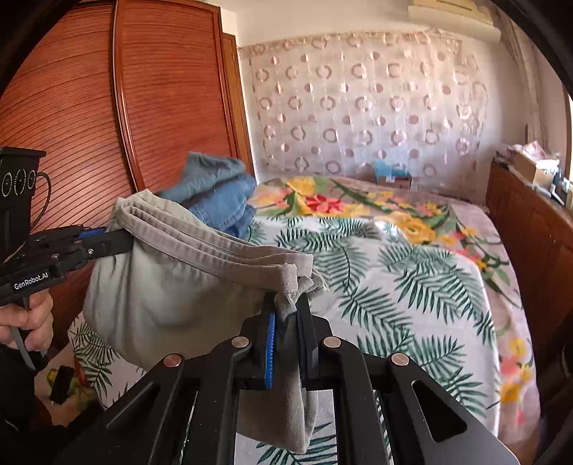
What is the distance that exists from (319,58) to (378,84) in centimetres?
57.7

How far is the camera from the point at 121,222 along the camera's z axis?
0.16 m

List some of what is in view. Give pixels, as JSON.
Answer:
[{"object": "wooden wardrobe", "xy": [107, 125]}]

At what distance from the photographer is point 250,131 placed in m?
2.16

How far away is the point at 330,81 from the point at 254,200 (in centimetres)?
137.7

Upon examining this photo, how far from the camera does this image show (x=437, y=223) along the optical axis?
0.91 m

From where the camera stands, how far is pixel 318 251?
1.368ft

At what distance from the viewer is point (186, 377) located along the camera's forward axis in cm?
6.3

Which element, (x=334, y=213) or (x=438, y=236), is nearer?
(x=438, y=236)

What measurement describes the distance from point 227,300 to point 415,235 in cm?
93.7

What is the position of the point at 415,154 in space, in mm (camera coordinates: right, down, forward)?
(1142, -790, 1571)

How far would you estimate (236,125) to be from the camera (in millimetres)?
1254

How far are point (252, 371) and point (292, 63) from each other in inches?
90.99

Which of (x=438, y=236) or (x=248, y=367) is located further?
(x=438, y=236)

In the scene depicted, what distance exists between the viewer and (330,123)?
179.0 cm

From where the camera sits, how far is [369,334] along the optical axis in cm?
25.2

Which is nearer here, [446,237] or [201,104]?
[446,237]

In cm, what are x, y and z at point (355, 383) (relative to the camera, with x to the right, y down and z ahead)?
(2.2, 4.2, 5.6)
